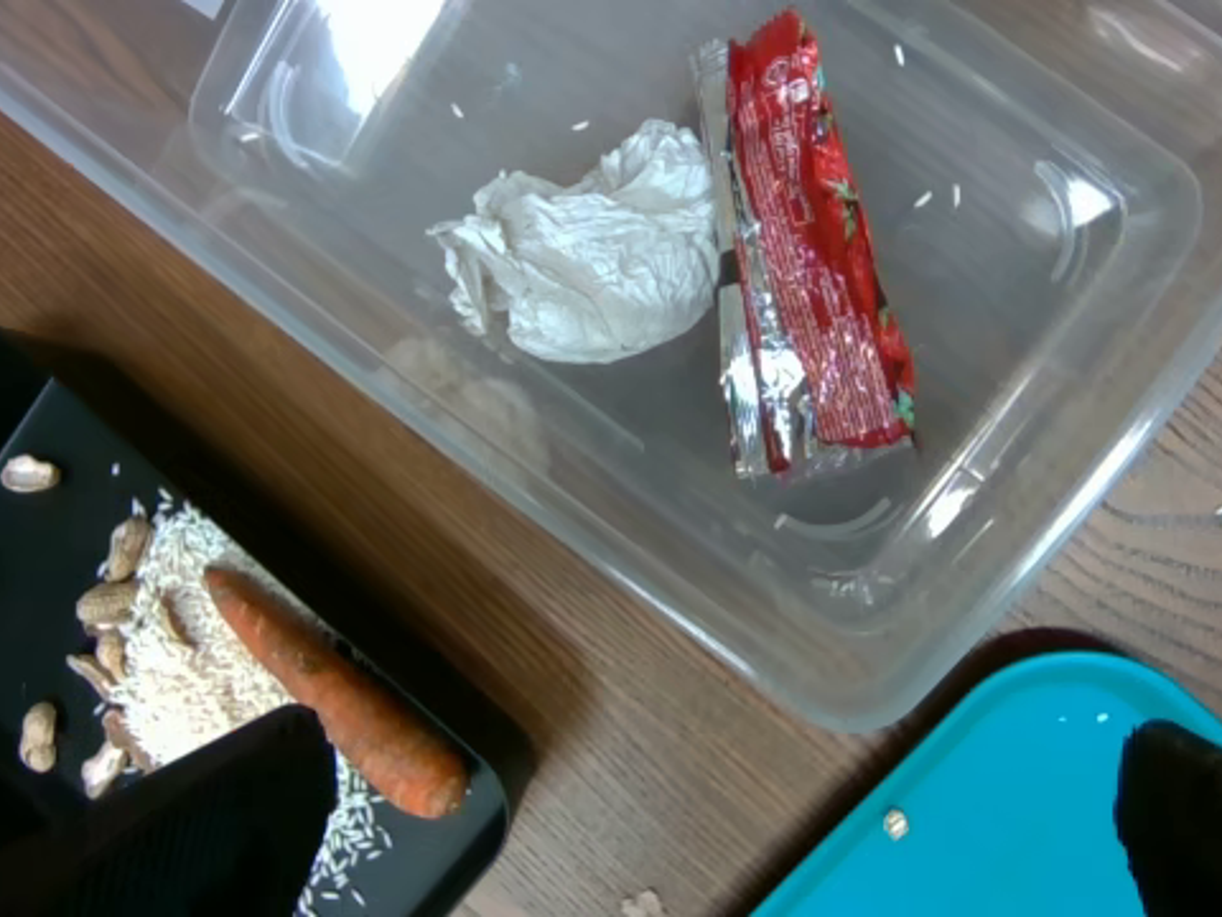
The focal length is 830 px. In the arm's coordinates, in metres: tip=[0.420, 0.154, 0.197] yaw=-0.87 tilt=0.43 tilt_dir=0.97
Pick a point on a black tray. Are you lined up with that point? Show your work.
Black tray: pixel (16, 396)
Spot straight below the gripper: (790, 535)
Error right in the picture ≈ -0.306 m
Error up in the picture ≈ 0.046 m
Picture right, in the arm's axes = (cos(yaw), sin(yaw)) = (cos(-0.87), sin(-0.87)) = (0.645, -0.764)
Picture up, in the arm's axes = (-sin(yaw), cos(yaw)) = (0.764, 0.645)
Move = error right × picture right + error up × picture up = -0.306 × (0.645, -0.764) + 0.046 × (0.764, 0.645) = (-0.162, 0.263) m
Goal = tip + move = (0.420, 0.154) + (-0.162, 0.263) = (0.258, 0.417) m
Distance to move = √((-0.162)² + 0.263²) = 0.309 m
Lined up (within 0.02 m)? 0.309 ≥ 0.02, so no
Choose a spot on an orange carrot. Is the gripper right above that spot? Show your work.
Orange carrot: pixel (406, 760)
Spot straight below the gripper: (790, 535)
Error right in the picture ≈ -0.132 m
Error up in the picture ≈ -0.081 m
Picture right, in the arm's axes = (cos(yaw), sin(yaw)) = (cos(-0.87), sin(-0.87)) = (0.645, -0.764)
Picture up, in the arm's axes = (-sin(yaw), cos(yaw)) = (0.764, 0.645)
Move = error right × picture right + error up × picture up = -0.132 × (0.645, -0.764) + (-0.081) × (0.764, 0.645) = (-0.147, 0.049) m
Goal = tip + move = (0.420, 0.154) + (-0.147, 0.049) = (0.273, 0.203) m
Distance to move = √((-0.147)² + 0.049²) = 0.155 m
Lined up (within 0.02 m)? 0.155 ≥ 0.02, so no
